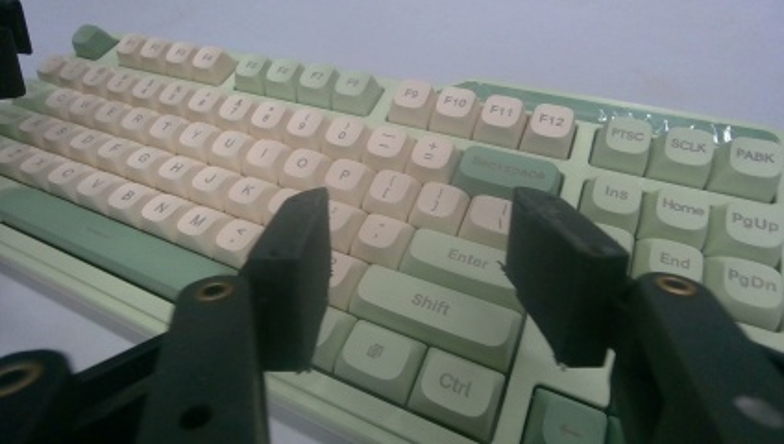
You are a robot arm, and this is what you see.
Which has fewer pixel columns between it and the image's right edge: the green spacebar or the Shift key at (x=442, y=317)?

The Shift key.

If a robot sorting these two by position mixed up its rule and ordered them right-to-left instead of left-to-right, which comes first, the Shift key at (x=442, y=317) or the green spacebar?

The Shift key.

